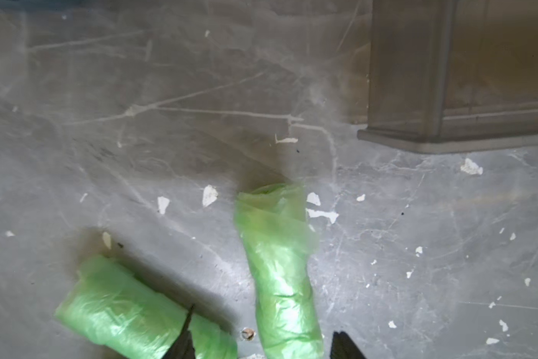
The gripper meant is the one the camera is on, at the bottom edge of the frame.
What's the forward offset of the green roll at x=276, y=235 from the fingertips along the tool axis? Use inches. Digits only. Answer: 2
